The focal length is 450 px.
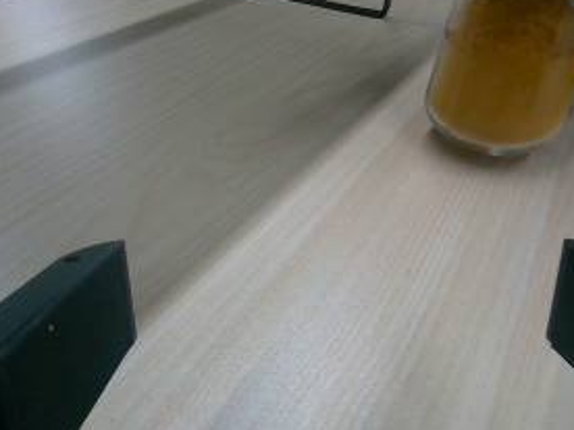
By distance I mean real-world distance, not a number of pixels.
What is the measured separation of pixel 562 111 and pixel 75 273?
0.835 feet

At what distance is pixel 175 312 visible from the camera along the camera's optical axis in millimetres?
187

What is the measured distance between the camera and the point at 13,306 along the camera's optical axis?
0.222 ft

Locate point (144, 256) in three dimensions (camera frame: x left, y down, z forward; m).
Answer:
(0.066, 0.019, 0.211)

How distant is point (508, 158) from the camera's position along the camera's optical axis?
0.276 meters

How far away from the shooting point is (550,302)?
0.191 m

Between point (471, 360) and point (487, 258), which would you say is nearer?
point (471, 360)

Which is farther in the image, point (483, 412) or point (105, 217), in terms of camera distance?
point (105, 217)

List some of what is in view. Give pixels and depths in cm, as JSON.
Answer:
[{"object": "jar", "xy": [514, 61], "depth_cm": 22.1}]

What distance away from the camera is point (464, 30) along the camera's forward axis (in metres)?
0.231

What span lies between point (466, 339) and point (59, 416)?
154 mm

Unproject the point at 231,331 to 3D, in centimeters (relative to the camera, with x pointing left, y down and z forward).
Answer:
(2.2, 4.6, 18.0)

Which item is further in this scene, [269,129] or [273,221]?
[269,129]

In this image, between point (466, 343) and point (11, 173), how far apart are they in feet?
0.827

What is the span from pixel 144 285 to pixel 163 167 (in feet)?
0.294

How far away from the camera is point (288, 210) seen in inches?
9.31

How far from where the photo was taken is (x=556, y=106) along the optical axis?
23.5cm

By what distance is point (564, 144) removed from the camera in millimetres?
290
